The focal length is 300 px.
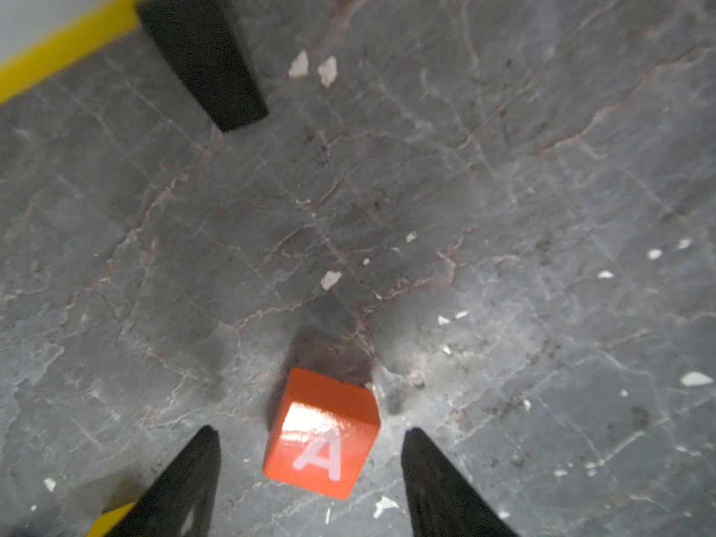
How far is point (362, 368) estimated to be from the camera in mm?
101

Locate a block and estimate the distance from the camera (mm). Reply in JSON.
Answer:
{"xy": [321, 437], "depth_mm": 91}

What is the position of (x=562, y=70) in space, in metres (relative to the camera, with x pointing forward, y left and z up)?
(0.082, -0.049, 0.046)

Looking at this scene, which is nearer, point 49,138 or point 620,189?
point 49,138

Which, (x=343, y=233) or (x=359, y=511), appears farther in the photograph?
(x=359, y=511)

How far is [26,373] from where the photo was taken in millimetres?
89

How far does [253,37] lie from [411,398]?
110 mm

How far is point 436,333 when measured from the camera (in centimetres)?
10.0

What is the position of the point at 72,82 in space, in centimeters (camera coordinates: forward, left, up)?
(6.8, 7.4, 4.5)

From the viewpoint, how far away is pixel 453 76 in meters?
0.079

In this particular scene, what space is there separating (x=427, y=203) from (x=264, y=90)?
52mm

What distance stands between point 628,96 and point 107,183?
5.48 inches

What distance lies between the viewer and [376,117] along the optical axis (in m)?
0.080

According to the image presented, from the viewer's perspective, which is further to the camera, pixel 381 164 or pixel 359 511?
pixel 359 511

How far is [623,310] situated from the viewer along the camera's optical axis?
0.343 ft

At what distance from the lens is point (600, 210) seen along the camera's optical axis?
94mm

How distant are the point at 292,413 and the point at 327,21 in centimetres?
9.8

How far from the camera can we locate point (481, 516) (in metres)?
0.064
